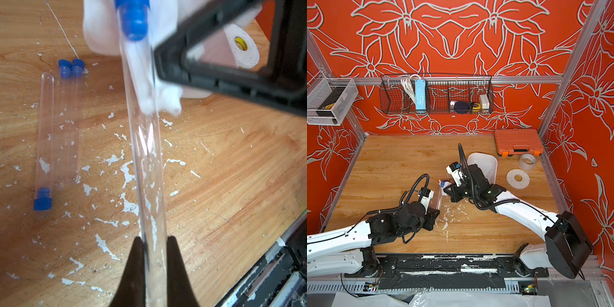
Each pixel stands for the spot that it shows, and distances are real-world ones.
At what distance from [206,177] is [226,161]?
0.182 feet

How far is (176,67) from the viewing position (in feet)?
0.274

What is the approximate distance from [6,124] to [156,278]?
22.0cm

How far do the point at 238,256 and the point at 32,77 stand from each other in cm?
36.6

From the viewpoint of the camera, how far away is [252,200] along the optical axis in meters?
0.294

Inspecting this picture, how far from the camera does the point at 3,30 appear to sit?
0.231m

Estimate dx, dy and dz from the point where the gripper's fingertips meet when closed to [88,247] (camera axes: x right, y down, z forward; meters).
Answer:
(-0.074, 0.048, 0.096)

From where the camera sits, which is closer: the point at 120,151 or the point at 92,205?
the point at 92,205

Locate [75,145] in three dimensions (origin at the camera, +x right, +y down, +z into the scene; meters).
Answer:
(-0.098, -0.010, 0.219)

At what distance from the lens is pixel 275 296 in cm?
25.7

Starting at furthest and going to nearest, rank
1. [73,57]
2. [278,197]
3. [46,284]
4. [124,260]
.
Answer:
1. [278,197]
2. [73,57]
3. [124,260]
4. [46,284]

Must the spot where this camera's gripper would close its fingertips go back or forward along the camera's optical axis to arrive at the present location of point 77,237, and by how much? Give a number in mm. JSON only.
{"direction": "forward", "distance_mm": 96}

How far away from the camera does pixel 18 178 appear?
190 mm

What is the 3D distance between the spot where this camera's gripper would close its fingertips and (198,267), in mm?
170

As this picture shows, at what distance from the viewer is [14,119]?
204mm

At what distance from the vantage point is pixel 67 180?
203 mm

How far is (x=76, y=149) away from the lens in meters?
0.219

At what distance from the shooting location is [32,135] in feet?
0.678

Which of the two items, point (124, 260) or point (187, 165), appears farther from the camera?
point (187, 165)

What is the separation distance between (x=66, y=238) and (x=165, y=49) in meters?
0.196

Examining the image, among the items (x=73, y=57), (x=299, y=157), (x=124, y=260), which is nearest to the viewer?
(x=124, y=260)

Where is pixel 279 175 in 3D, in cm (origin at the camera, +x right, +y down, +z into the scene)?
(25.2, 4.1, 33.6)

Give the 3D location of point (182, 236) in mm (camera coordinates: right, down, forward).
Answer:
(39, 103, 232)

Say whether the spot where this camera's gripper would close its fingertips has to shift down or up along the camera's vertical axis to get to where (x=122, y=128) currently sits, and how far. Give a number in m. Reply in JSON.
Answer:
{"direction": "up", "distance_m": 0.082}

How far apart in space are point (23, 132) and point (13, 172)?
4.4 cm

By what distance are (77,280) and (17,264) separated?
58mm

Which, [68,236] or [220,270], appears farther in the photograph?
[220,270]
